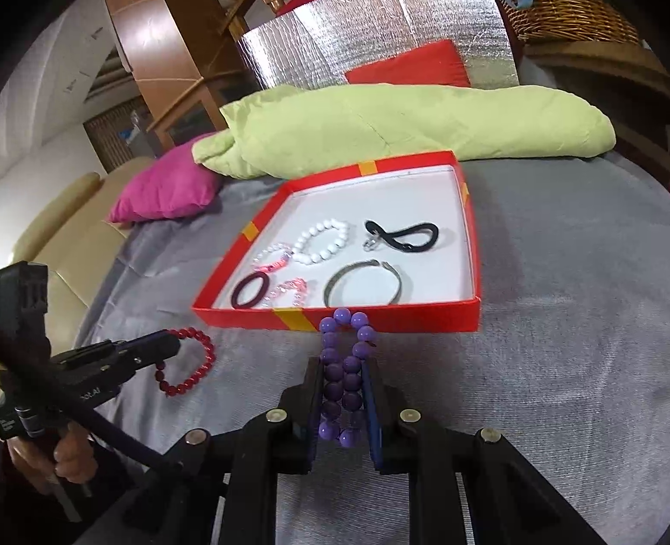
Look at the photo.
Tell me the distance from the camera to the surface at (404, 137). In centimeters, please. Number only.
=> 37.1
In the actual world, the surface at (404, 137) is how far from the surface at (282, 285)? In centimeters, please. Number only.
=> 30.1
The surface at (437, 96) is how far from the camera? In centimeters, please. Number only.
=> 33.2
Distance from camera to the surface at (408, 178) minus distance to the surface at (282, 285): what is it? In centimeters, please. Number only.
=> 8.1
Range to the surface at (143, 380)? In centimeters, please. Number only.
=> 24.3
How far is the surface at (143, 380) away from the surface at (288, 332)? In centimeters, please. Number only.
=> 21.6
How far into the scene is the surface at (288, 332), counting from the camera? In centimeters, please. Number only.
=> 21.0
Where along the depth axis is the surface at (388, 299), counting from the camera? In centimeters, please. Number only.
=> 19.1
